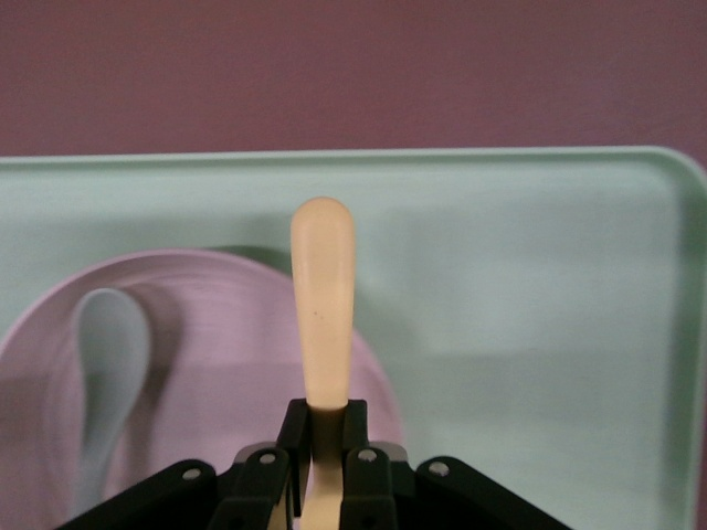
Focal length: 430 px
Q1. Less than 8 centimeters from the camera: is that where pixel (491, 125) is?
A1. No.

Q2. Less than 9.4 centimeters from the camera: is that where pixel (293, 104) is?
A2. No.

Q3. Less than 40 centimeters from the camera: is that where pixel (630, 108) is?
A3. Yes.

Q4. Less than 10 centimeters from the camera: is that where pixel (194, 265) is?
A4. No.

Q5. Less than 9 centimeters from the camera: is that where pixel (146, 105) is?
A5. No.

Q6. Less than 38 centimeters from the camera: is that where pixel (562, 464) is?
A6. Yes.

